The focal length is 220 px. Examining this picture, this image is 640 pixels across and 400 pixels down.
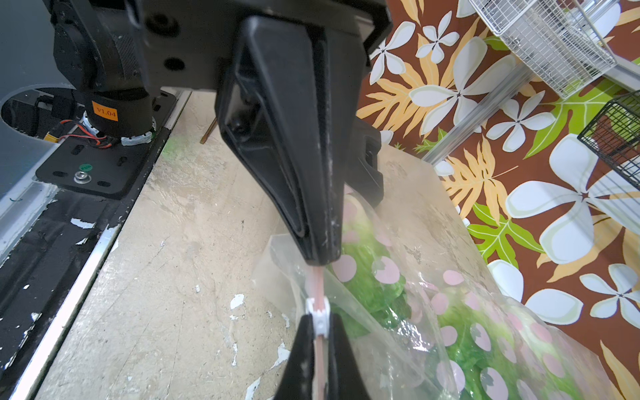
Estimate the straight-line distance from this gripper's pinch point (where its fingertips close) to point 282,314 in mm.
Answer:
188

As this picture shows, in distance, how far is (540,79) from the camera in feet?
1.871

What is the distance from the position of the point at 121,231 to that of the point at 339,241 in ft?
0.852

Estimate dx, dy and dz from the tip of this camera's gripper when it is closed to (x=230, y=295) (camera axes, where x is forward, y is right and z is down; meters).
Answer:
(0.153, -0.098, 0.048)

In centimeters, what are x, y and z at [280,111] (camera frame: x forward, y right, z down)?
(7.1, -1.2, -2.6)

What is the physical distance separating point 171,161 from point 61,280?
0.163m

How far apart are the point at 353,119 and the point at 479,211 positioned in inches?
27.85

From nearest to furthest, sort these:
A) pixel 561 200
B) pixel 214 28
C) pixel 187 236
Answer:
pixel 214 28 → pixel 187 236 → pixel 561 200

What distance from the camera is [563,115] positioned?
1.685ft

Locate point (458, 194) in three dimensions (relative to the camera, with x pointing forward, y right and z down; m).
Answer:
(0.701, 0.437, -0.014)

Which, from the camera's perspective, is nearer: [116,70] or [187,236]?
[116,70]

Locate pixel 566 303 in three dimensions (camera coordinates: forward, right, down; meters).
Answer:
(0.449, 0.497, 0.194)

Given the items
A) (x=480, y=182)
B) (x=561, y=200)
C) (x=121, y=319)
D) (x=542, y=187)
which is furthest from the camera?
(x=480, y=182)

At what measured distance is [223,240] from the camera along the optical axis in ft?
0.918

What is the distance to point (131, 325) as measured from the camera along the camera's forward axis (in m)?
0.198

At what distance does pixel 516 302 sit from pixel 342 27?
1.563 ft

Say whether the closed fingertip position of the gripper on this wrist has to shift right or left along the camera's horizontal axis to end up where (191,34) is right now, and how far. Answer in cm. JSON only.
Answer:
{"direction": "left", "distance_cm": 3.8}

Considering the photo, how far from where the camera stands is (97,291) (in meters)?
0.200

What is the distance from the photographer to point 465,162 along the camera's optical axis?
0.704m

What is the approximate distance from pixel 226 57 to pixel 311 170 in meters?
0.046

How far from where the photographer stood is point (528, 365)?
25.9cm

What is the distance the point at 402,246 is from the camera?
1.440 ft

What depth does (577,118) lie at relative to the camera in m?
0.492

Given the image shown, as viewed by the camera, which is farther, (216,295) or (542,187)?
(542,187)

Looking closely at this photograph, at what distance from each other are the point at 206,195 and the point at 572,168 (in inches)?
28.52

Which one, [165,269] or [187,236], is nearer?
[165,269]

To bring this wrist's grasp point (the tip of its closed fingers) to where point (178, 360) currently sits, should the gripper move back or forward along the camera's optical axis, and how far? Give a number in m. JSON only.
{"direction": "forward", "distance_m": 0.104}
